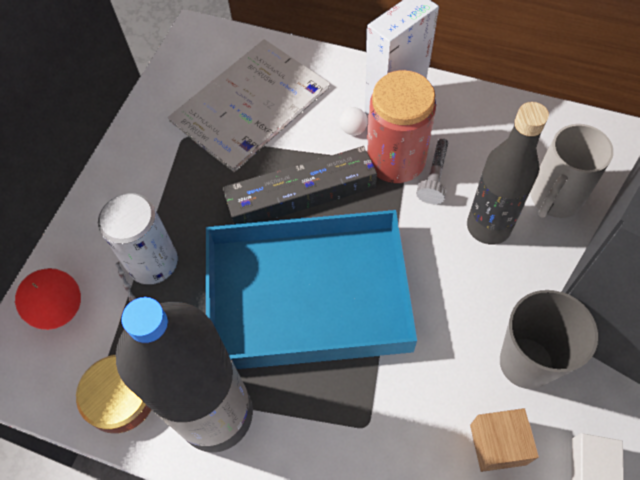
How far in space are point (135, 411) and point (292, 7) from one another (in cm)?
80.4

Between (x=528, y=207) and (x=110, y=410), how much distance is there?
0.58m

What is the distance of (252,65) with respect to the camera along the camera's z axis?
997mm

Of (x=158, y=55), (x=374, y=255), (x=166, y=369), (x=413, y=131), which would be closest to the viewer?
(x=166, y=369)

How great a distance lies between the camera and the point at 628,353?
0.73 m

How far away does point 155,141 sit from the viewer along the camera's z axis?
95.1cm

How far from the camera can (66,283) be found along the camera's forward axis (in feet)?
2.58

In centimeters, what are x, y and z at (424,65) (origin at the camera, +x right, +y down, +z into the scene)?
(14.1, -23.6, 88.7)

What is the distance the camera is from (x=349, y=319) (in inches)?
31.82

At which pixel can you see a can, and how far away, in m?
[108,399], 0.739 m

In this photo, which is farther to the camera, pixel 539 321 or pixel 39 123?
pixel 39 123

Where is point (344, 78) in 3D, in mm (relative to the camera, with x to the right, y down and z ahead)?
(37, -245, 994)

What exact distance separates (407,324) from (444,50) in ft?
1.96

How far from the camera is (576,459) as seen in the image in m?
0.71

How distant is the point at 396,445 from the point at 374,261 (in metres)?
0.23

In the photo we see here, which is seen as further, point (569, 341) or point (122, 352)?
point (569, 341)

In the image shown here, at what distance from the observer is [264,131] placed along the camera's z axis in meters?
0.94

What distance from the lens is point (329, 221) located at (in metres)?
0.84
